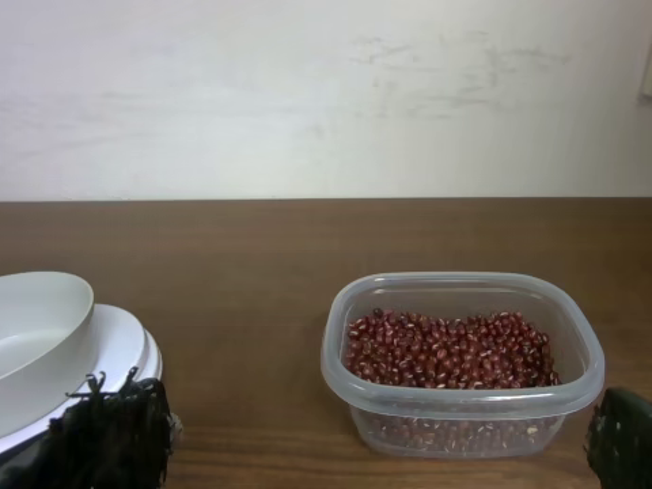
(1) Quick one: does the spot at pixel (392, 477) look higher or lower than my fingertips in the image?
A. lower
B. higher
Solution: A
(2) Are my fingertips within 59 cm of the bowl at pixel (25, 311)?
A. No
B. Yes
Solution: B
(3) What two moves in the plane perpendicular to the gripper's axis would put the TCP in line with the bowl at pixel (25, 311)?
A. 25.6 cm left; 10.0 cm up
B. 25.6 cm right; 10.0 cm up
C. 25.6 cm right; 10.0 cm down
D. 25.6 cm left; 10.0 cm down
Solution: D
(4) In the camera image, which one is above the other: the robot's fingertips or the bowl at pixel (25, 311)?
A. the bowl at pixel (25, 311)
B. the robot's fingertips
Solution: A
